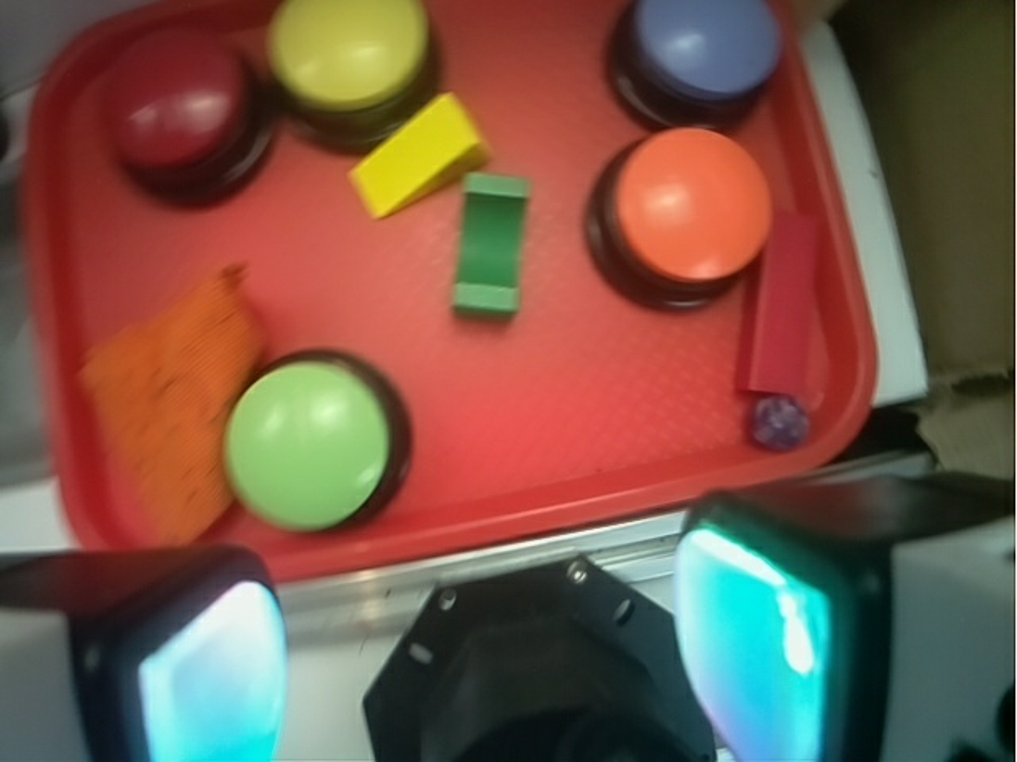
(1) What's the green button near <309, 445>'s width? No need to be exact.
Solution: The real-world width of the green button near <309, 445> is close to 70 mm.
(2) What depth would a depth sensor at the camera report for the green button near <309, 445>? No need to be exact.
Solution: The green button near <309, 445> lies at roughly 220 mm from the camera.
